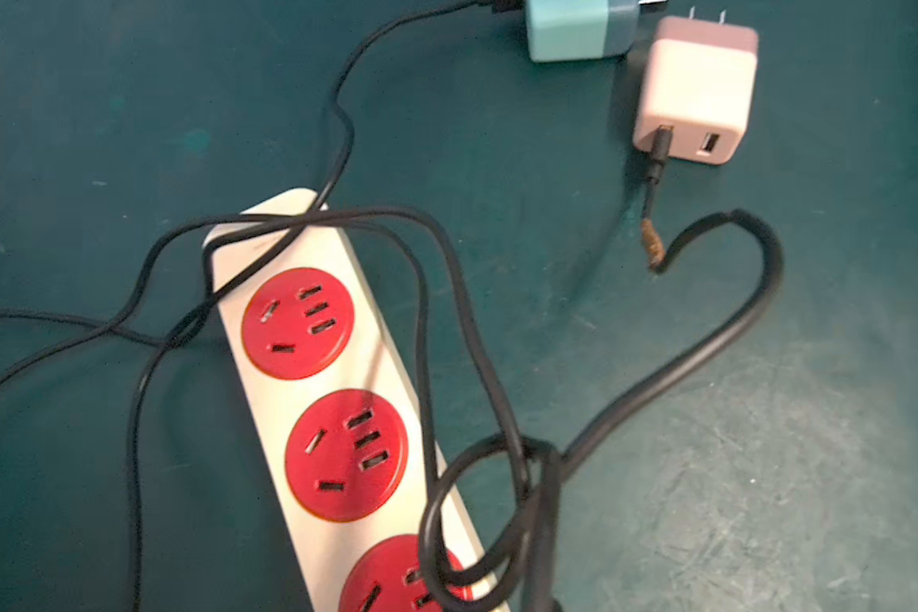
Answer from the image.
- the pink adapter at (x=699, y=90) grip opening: 4.0 cm.
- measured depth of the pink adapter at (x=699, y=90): 19.8 cm.
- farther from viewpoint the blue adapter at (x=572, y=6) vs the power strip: The blue adapter.
